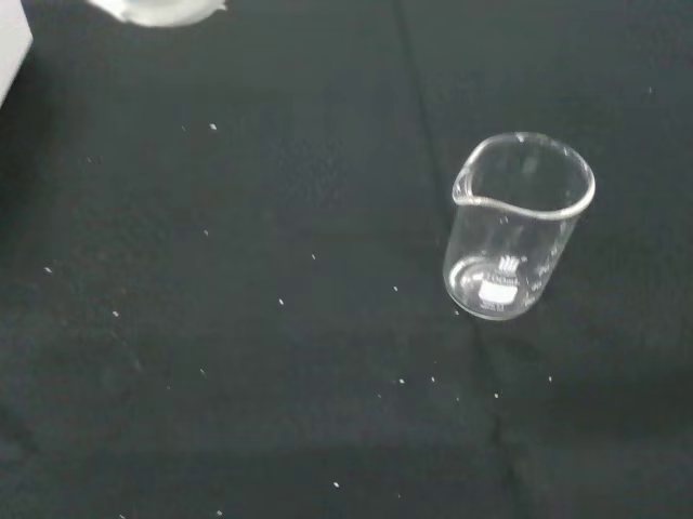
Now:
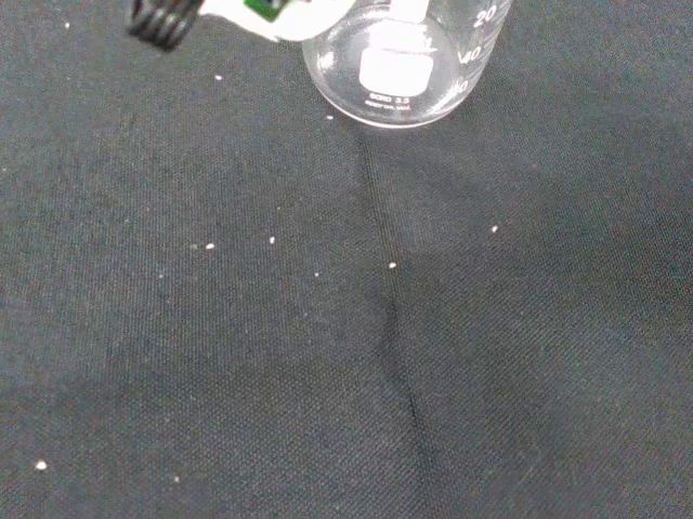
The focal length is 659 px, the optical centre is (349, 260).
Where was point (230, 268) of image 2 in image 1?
[414, 393]
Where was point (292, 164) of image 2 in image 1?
[441, 338]
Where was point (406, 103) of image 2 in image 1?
[502, 308]
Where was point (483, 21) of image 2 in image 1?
[543, 271]
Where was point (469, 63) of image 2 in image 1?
[535, 290]
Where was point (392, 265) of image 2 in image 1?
[496, 395]
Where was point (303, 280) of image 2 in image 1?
[452, 402]
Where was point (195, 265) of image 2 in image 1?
[396, 391]
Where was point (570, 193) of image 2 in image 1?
[592, 361]
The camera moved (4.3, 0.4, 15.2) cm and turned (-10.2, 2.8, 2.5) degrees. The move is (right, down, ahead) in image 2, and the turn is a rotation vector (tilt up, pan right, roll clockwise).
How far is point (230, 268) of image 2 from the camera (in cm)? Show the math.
Same point in image 1: (414, 393)
Lens distortion: small
Corrected for the turn = (414, 393) rotated by (10.2, -2.8, -2.5) degrees = (384, 271)
Parallax in x = 384 - 230 = 154 px
Pixels from centre = 384 - 349 = 35 px
Depth = (focal length × move right - pixels from centre × move ahead) / parallax = (659 × 4.3 - 35 × 15.2) / 154 = (2833.7 - 532) / 154 = 2301.7 / 154 = 14.9 cm
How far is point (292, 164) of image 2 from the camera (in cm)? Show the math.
Same point in image 1: (441, 338)
Lens distortion: small
Corrected for the turn = (441, 338) rotated by (10.2, -2.8, -2.5) degrees = (409, 217)
Parallax in x = 409 - 292 = 117 px
Pixels from centre = 409 - 349 = 60 px
Depth = (focal length × move right - pixels from centre × move ahead) / parallax = (659 × 4.3 - 60 × 15.2) / 117 = (2833.7 - 912) / 117 = 1921.7 / 117 = 16.4 cm
